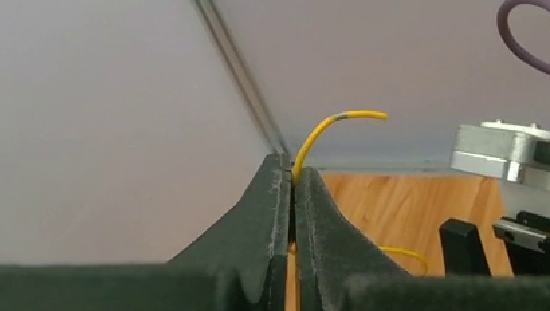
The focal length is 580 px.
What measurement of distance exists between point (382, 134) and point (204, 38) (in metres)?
0.367

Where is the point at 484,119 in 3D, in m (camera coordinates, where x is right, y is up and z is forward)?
(0.343, 0.058, 0.930)

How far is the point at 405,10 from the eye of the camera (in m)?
0.854

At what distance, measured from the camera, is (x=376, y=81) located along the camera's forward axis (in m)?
0.972

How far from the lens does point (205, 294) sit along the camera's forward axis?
37 mm

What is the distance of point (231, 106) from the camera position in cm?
109.6

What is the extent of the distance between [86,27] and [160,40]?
14.3cm

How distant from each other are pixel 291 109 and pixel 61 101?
45.0 cm

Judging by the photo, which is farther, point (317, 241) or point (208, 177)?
point (208, 177)

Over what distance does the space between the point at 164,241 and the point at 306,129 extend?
349mm

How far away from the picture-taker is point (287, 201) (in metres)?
0.115

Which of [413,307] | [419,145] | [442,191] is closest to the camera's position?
[413,307]

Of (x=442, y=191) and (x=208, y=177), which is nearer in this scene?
(x=442, y=191)

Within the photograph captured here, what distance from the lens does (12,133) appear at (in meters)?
0.748

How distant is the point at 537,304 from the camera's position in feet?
0.112

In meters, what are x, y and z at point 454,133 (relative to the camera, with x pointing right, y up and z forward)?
(0.305, 0.038, 0.977)

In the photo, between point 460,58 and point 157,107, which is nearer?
point 460,58

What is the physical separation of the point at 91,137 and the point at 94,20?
0.559ft

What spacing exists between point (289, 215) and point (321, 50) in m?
0.896

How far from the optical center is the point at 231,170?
3.606 ft

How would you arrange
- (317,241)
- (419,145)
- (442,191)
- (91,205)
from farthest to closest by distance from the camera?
1. (419,145)
2. (442,191)
3. (91,205)
4. (317,241)

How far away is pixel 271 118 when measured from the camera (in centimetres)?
114.8

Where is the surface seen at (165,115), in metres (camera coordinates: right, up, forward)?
(-0.179, 0.066, 0.959)
